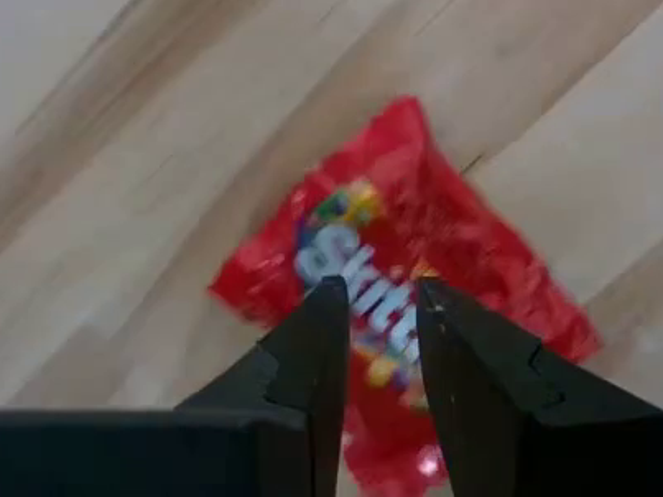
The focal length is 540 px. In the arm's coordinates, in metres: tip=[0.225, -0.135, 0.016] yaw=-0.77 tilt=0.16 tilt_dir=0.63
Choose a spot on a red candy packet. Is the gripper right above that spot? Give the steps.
Red candy packet: pixel (384, 222)
Going straight down, the gripper lands at: (378, 278)
Error right in the picture: about 0.000 m
Error up in the picture: about 0.013 m
Picture right, in the arm's axes = (cos(yaw), sin(yaw)) = (cos(-0.77), sin(-0.77)) = (0.718, -0.696)
Picture up, in the arm's axes = (-sin(yaw), cos(yaw)) = (0.696, 0.718)
Move = error right * picture right + error up * picture up = 0.000 * (0.718, -0.696) + 0.013 * (0.696, 0.718) = (0.009, 0.009) m
Goal = tip + move = (0.225, -0.135) + (0.009, 0.009) = (0.234, -0.126) m
Distance to move = sqrt(0.009^2 + 0.009^2) = 0.013 m
Lined up (within 0.02 m)? 0.013 < 0.02, so yes
